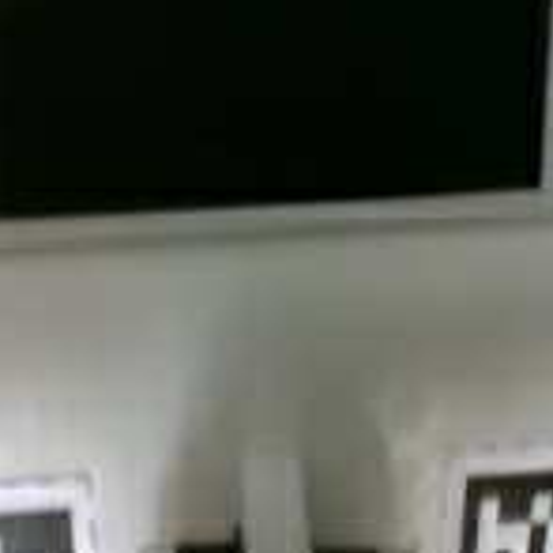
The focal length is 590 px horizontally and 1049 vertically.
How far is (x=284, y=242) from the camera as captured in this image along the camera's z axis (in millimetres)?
71

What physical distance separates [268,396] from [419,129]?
56 mm

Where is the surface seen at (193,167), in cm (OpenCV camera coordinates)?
(-1.6, -1.2, 11.3)

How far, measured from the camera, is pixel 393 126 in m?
0.116

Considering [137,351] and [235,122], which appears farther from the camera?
[235,122]

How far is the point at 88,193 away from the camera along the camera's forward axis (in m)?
0.112

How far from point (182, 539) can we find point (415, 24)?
0.226 ft

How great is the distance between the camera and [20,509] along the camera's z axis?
0.244ft

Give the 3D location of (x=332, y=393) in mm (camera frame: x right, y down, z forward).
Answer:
(7, 8, 75)

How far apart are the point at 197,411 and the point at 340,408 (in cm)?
1.8

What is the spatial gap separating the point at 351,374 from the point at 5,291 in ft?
0.139

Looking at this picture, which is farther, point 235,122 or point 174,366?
point 235,122

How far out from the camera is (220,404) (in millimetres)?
74

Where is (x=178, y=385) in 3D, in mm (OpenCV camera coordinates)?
(-12, 8, 73)

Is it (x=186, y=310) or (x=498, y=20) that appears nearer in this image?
(x=186, y=310)

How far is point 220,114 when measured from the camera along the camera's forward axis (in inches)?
4.38

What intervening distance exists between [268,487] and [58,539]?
28 mm

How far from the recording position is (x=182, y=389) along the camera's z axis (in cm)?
7.3

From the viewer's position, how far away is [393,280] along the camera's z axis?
2.87 inches

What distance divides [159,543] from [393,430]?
1.23 inches

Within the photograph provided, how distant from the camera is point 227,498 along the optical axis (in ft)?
0.252
